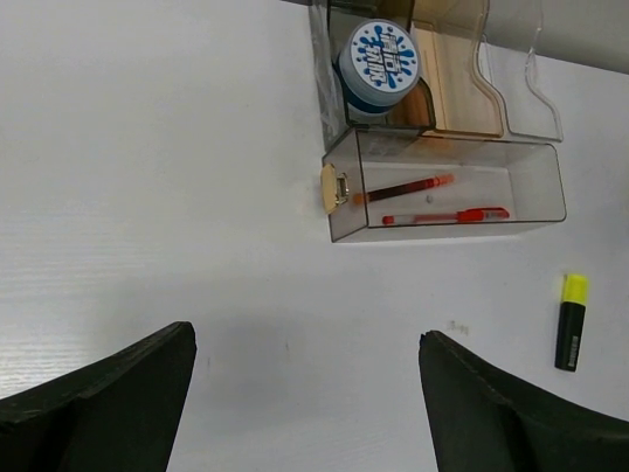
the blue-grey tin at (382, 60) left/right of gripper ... Right
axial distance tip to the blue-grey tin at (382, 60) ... 28.4 centimetres
